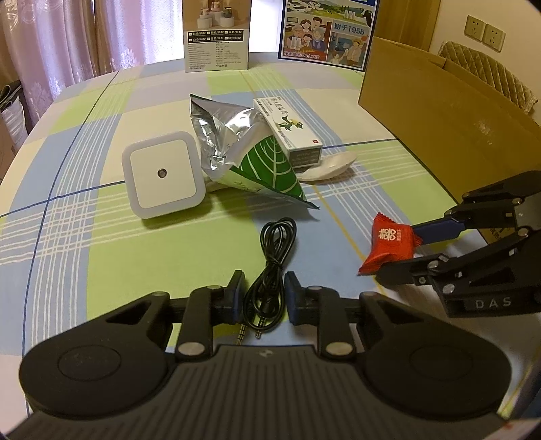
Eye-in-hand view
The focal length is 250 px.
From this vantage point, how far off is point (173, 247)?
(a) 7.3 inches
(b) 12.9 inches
(a) 7.3 inches
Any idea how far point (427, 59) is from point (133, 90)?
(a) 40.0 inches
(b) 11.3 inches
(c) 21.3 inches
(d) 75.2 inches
(c) 21.3 inches
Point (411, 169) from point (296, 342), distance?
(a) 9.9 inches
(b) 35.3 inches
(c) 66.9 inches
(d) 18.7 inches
(a) 9.9 inches
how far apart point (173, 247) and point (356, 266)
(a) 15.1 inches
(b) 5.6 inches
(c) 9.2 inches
(b) 5.6 inches
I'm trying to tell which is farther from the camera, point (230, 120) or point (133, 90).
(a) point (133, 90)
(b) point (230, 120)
(a) point (133, 90)
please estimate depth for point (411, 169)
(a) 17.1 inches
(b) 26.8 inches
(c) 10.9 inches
(c) 10.9 inches
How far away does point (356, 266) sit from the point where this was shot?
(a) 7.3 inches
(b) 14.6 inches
(a) 7.3 inches
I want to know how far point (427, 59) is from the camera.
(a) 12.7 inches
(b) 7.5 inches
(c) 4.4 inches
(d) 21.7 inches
(a) 12.7 inches
